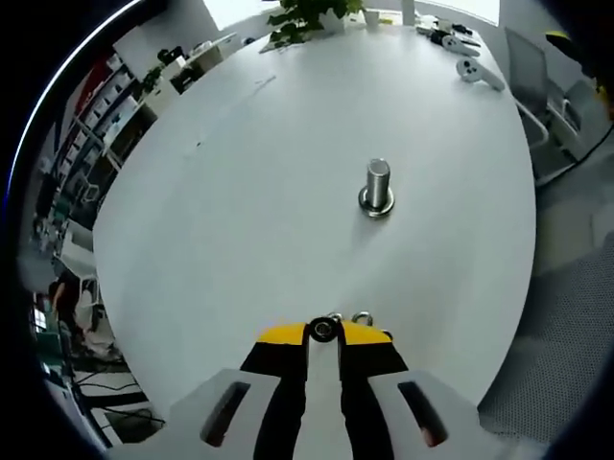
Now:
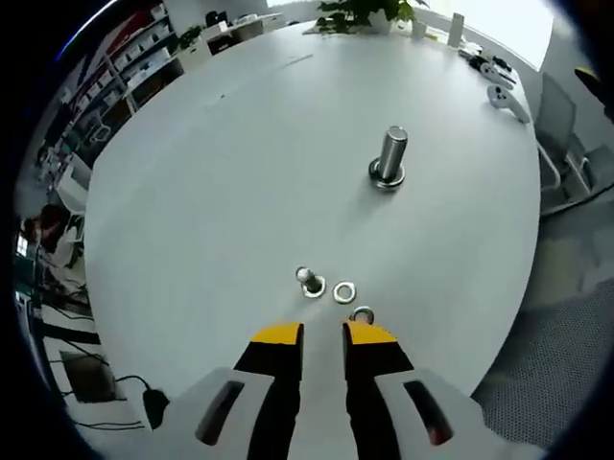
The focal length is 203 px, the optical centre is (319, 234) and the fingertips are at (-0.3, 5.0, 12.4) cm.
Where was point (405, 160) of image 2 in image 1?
[391, 184]
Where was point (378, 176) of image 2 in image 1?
[369, 206]
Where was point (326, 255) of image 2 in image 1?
[333, 288]
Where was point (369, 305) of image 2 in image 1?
[369, 312]
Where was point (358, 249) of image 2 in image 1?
[362, 278]
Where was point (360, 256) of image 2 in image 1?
[365, 283]
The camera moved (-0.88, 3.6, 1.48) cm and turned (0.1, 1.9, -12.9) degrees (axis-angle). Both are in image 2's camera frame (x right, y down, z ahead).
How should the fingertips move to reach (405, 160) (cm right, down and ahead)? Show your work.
Same point in image 1: (391, 184)
Lens distortion: too large to triangulate
Estimated depth ≈ 20.3 cm
Right of the camera ≈ 9.6 cm
Down from the camera ≈ -8.3 cm
From the fingertips = (right, down, depth) - fingertips = (9.6, -8.3, 20.3) - (-0.3, 5.0, 12.4) = (9.9, -13.3, 7.9) cm
Would the fingertips close on that exact spot? no
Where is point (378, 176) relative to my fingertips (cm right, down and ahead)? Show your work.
Same point in image 1: (369, 206)
Lens distortion: too large to triangulate
Estimated depth ≈ 18.0 cm
Right of the camera ≈ 5.5 cm
Down from the camera ≈ -5.4 cm
From the fingertips = (right, down, depth) - fingertips = (5.5, -5.4, 18.0) - (-0.3, 5.0, 12.4) = (5.8, -10.4, 5.6) cm
Would the fingertips close on that exact spot? no
